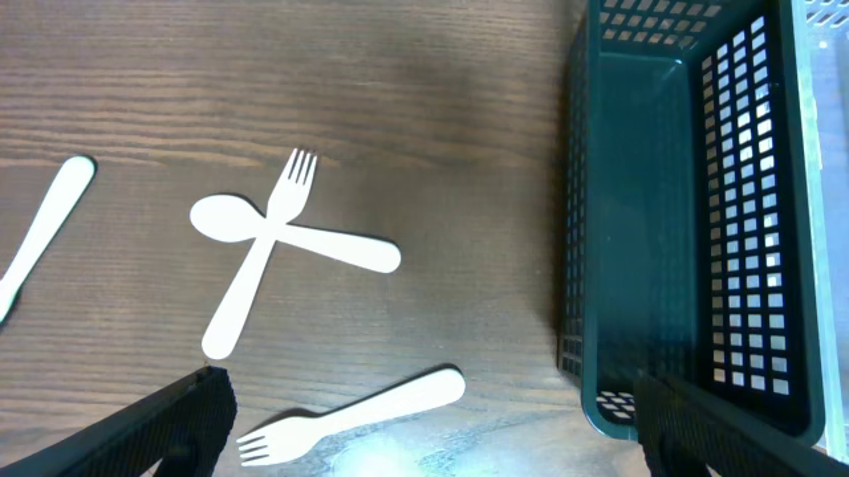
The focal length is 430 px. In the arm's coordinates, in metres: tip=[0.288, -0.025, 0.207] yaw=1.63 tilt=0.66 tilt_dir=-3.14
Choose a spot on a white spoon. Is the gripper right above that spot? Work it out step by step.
White spoon: pixel (228, 220)
Where the gripper would land: (413, 348)
Gap right in the image ≈ -0.138 m
Gap up in the image ≈ 0.091 m
Image right, in the arm's axes = (cos(yaw), sin(yaw)) = (cos(1.63), sin(1.63)) = (-0.059, 0.998)
Image up, in the arm's axes = (-sin(yaw), cos(yaw)) = (-0.998, -0.059)
Move = gap right * image right + gap up * image up = -0.138 * (-0.059, 0.998) + 0.091 * (-0.998, -0.059) = (-0.083, -0.143) m
Goal = tip + move = (0.288, -0.025) + (-0.083, -0.143) = (0.205, -0.168) m
Distance to move = sqrt((-0.083)^2 + (-0.143)^2) = 0.165 m
Lined up (within 0.02 m)? 0.165 >= 0.02, so no
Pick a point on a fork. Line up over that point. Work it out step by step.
Fork: pixel (287, 200)
Where the gripper would land: (413, 348)
Gap right in the image ≈ -0.096 m
Gap up in the image ≈ 0.107 m
Image right, in the arm's axes = (cos(yaw), sin(yaw)) = (cos(1.63), sin(1.63)) = (-0.059, 0.998)
Image up, in the arm's axes = (-sin(yaw), cos(yaw)) = (-0.998, -0.059)
Move = gap right * image right + gap up * image up = -0.096 * (-0.059, 0.998) + 0.107 * (-0.998, -0.059) = (-0.101, -0.102) m
Goal = tip + move = (0.288, -0.025) + (-0.101, -0.102) = (0.187, -0.127) m
Distance to move = sqrt((-0.101)^2 + (-0.102)^2) = 0.144 m
Lined up before moving (within 0.02 m)? 0.144 >= 0.02, so no
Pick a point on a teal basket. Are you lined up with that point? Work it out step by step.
Teal basket: pixel (691, 302)
Where the gripper would land: (413, 348)
Gap right in the image ≈ 0.207 m
Gap up in the image ≈ 0.033 m
Image right, in the arm's axes = (cos(yaw), sin(yaw)) = (cos(1.63), sin(1.63)) = (-0.059, 0.998)
Image up, in the arm's axes = (-sin(yaw), cos(yaw)) = (-0.998, -0.059)
Move = gap right * image right + gap up * image up = 0.207 * (-0.059, 0.998) + 0.033 * (-0.998, -0.059) = (-0.045, 0.205) m
Goal = tip + move = (0.288, -0.025) + (-0.045, 0.205) = (0.243, 0.180) m
Distance to move = sqrt((-0.045)^2 + 0.205^2) = 0.210 m
Lined up (within 0.02 m)? 0.210 >= 0.02, so no
